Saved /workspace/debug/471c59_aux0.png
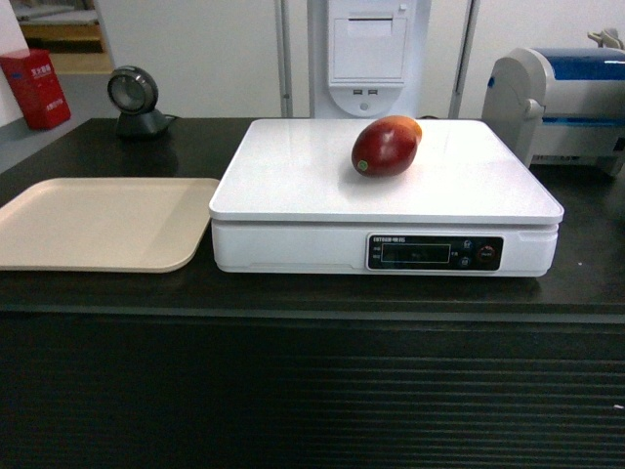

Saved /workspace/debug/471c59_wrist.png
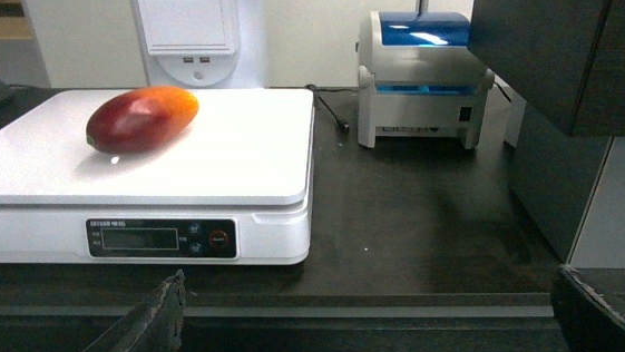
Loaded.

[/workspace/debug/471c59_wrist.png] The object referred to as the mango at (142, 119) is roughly 4.4 inches long.
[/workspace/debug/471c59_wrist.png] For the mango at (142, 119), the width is 2.5 inches.
